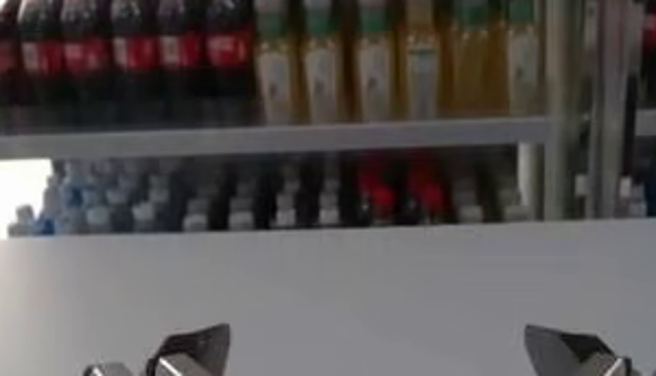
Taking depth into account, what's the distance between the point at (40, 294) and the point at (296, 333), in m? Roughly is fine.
0.19 m
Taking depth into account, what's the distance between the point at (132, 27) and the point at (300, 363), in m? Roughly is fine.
0.77 m
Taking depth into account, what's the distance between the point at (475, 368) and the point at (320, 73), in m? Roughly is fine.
0.72 m
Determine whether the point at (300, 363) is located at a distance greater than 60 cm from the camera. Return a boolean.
False
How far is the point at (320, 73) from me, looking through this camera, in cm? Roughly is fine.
106 cm
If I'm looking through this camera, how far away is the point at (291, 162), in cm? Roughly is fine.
134 cm
